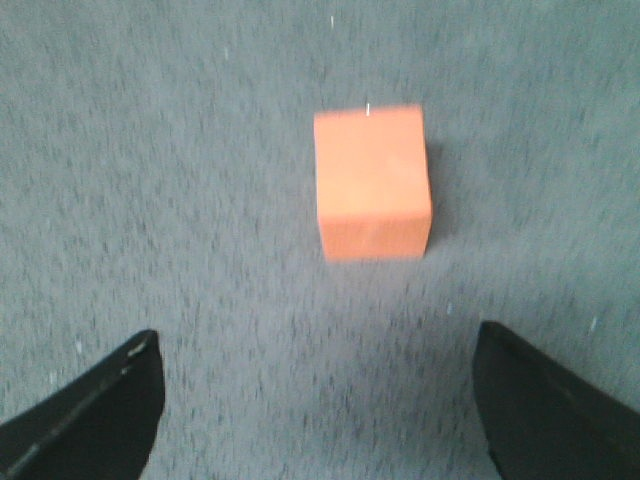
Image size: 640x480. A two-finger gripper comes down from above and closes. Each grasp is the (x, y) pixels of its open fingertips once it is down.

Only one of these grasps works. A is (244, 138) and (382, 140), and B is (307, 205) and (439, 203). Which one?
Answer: B

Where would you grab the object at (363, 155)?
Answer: [[303, 194], [441, 185]]

